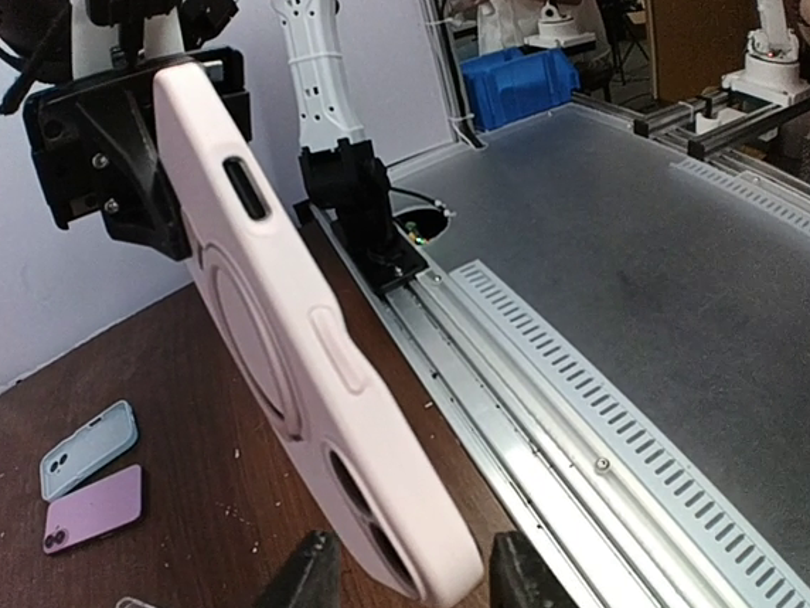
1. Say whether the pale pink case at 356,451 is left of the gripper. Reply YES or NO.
YES
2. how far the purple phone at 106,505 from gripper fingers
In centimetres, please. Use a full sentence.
The purple phone at 106,505 sits 44.8 cm from the gripper's fingertips.
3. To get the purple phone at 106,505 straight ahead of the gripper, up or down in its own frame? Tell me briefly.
Move the gripper down.
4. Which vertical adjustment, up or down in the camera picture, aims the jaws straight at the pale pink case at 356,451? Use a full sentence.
In the camera picture, the jaws need to travel toward the pale pink case at 356,451 by going up.
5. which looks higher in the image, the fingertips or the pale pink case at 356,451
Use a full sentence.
In the image, the pale pink case at 356,451 appears higher than the fingertips.
